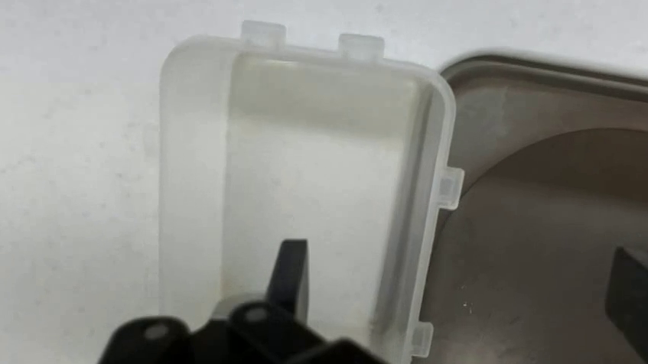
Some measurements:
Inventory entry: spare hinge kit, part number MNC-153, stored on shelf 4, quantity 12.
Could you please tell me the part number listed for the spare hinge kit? The part number listed for the spare hinge kit is MNC-153.
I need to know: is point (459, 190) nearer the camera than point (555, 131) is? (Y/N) Y
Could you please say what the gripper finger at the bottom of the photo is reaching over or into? A translucent plastic container
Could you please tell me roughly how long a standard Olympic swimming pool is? A standard Olympic swimming pool is 50 metres long.
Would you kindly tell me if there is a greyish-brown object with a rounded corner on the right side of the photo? Yes, there is.
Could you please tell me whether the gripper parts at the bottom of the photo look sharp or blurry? Somewhat blurry
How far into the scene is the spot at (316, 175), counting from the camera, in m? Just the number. 0.324
